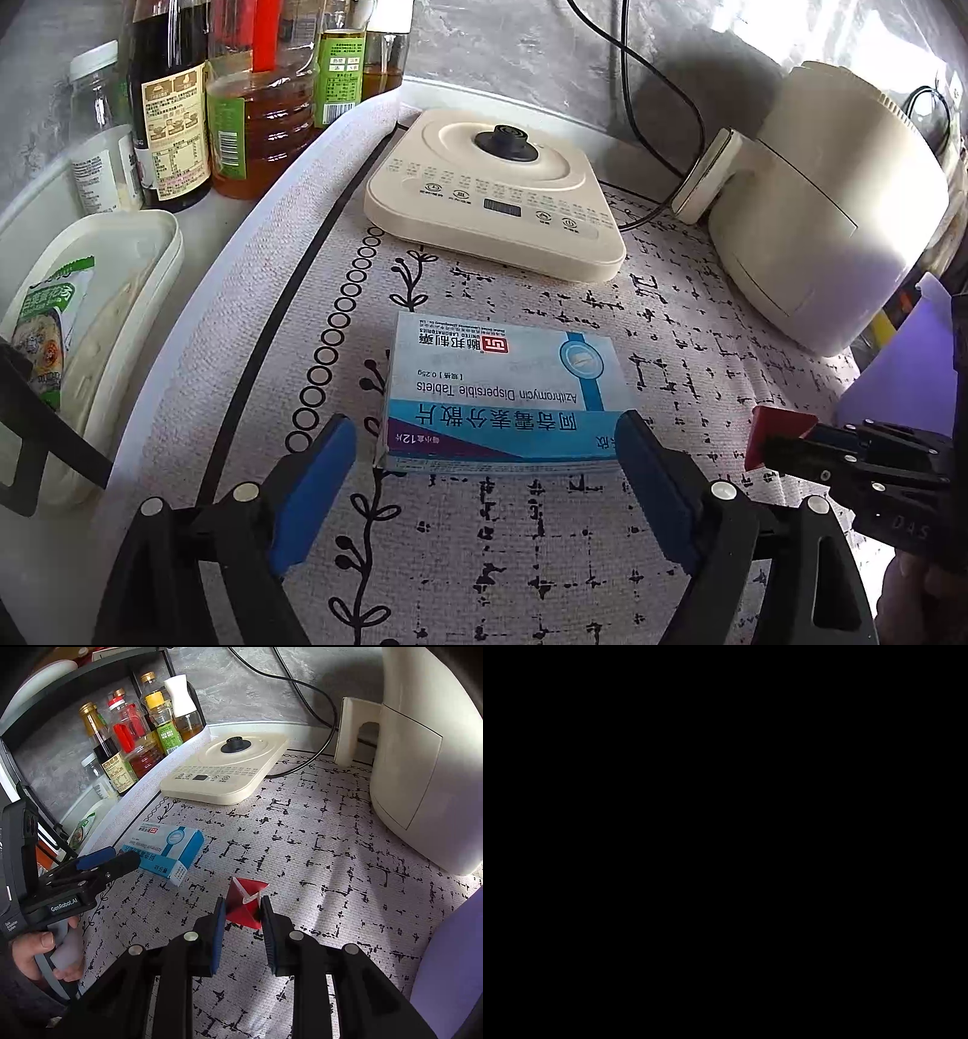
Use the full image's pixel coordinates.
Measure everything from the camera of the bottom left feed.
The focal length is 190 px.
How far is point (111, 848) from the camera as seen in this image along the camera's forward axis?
0.208m

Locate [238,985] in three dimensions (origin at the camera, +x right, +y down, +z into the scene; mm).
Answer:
(-3, 103, 120)

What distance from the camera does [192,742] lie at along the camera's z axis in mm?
349

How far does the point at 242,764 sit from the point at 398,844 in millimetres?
239

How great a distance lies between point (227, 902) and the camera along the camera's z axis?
0.419ft

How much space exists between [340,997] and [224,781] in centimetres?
24.6

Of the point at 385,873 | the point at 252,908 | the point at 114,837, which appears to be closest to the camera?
the point at 252,908

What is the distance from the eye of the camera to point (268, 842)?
0.195m

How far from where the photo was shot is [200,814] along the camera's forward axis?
0.247m

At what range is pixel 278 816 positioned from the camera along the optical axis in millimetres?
214

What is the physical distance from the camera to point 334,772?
25.1cm

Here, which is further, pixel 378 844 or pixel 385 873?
pixel 378 844

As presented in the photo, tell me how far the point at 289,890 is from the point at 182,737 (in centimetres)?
38.2

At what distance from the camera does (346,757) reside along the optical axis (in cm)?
20.9

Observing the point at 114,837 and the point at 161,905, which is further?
the point at 114,837

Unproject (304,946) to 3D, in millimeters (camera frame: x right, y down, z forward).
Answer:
(27, 40, 69)

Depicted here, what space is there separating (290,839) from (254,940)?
0.357ft
